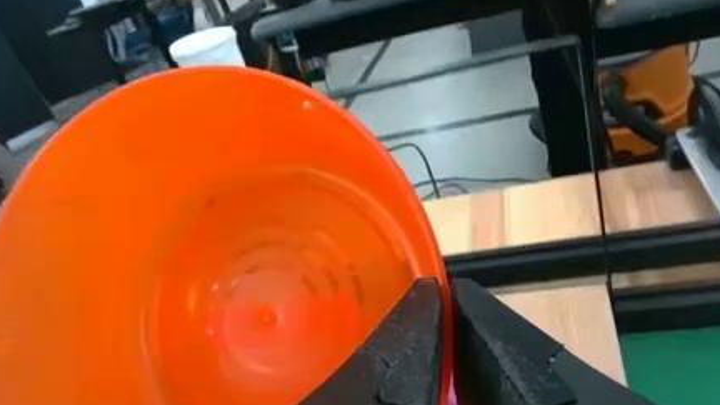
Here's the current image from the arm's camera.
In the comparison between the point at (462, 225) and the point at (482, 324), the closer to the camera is the point at (482, 324).
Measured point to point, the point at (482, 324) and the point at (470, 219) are 377 mm apart.
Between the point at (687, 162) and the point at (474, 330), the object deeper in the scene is the point at (687, 162).
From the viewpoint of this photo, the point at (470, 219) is 450 mm away.
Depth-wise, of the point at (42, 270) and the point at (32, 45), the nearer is the point at (42, 270).
